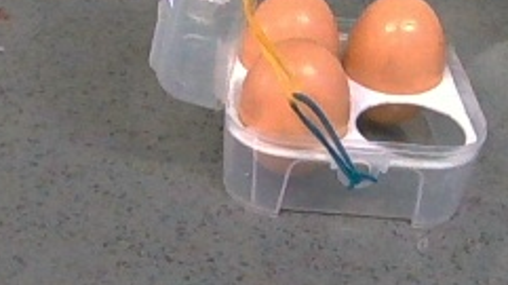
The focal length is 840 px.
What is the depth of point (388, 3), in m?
0.351
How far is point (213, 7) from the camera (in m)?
0.309
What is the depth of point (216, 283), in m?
0.292
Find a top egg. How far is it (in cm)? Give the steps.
Location: (397, 45)
Endpoints: (348, 43), (445, 43)
Apparent size = 445 - 348 = 97 px
Physical size ≈ 3.9 cm
Depth = focal length * physical size / apparent size = 840 * 3.9 / 97 = 33.8 cm
